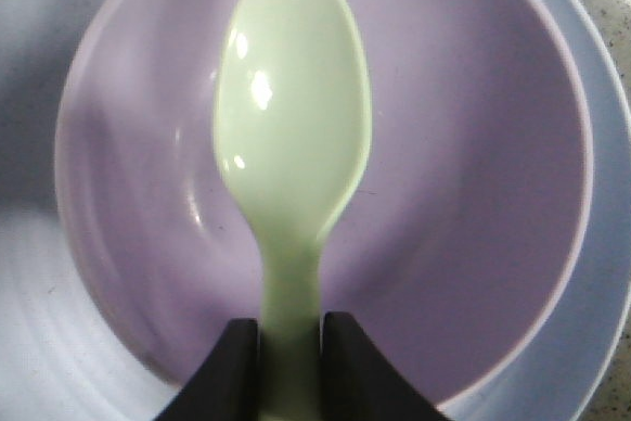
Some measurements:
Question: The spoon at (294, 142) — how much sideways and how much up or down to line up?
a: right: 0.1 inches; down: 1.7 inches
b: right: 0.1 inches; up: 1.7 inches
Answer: b

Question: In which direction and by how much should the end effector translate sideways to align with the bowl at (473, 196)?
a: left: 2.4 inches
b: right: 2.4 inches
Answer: b

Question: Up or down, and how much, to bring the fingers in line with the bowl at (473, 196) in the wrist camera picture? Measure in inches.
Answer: up: 0.6 inches

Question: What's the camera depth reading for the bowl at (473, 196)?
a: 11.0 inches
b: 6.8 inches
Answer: b

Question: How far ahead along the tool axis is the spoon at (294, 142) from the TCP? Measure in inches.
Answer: 0.7 inches

